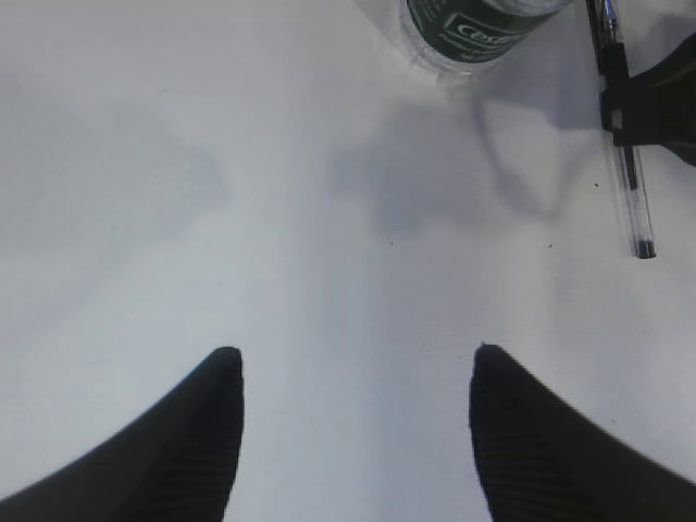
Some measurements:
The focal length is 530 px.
Operator: How much lateral travel brings the tool tip in line with the bottle near (479, 26)?
Robot: right by 4.7 cm
Operator: In this picture, how far from the camera is the bottle near (479, 26)?
Robot: 20.6 cm
